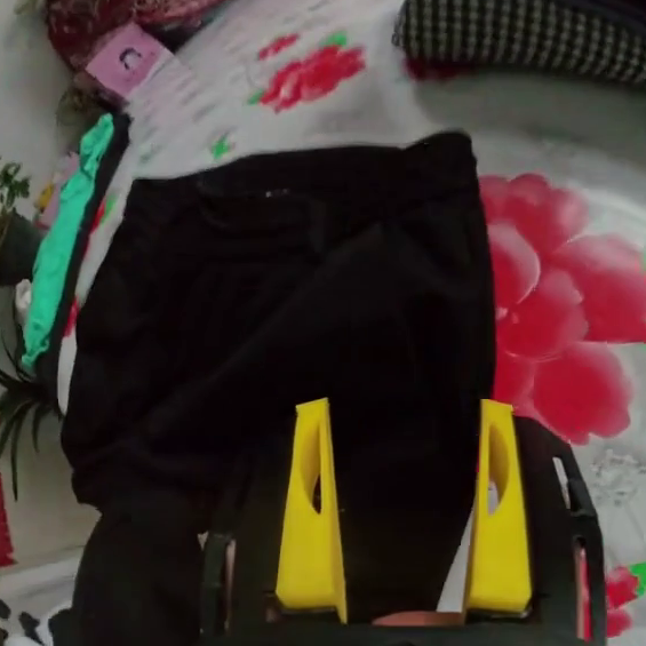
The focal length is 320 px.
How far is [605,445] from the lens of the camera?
0.126 meters

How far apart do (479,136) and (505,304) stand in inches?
6.12

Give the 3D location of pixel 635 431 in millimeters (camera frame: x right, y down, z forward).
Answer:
(179, 51, 119)

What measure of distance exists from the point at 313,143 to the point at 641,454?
1.253 ft

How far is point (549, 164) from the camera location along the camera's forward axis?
0.643 feet

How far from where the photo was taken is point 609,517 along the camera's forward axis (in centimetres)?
11.0

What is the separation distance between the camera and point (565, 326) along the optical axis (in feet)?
0.524

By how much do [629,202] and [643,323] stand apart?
9.4cm

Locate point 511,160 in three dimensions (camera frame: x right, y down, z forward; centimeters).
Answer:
(13.5, -13.6, 21.1)

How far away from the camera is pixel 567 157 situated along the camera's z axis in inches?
7.50

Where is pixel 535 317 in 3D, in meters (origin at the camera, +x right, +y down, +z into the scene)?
(0.129, -0.010, 0.171)

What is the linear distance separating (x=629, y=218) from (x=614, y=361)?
0.356 feet

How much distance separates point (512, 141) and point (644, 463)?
0.838 feet

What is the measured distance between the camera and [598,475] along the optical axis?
12.3 cm

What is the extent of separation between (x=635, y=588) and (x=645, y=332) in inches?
6.57

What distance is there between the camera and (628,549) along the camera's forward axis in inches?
3.78

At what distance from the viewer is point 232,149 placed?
394mm

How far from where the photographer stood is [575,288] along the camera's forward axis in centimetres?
16.3
